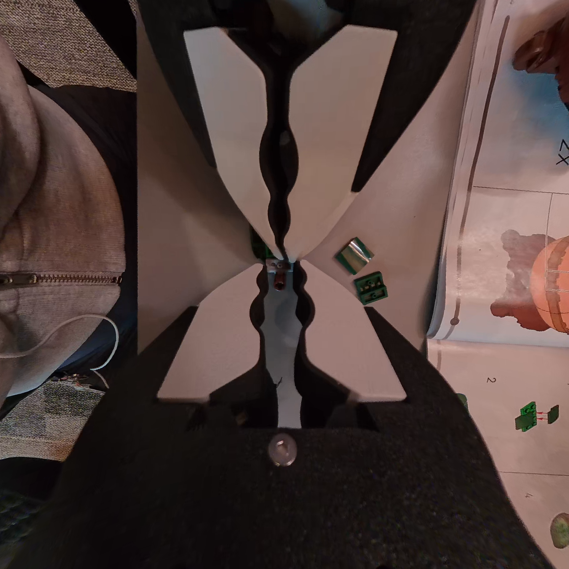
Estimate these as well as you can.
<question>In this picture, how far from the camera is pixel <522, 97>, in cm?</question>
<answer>It's roughly 13 cm from the lens.</answer>
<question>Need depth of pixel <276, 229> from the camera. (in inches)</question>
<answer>Roughly 4 in.</answer>
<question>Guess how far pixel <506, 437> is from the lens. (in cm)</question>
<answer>Its depth is about 16 cm.</answer>
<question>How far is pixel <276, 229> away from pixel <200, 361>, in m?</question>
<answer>I'd say 0.07 m.</answer>
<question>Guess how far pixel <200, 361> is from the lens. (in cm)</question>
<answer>Close to 7 cm.</answer>
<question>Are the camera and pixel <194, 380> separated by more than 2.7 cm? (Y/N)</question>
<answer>Y</answer>
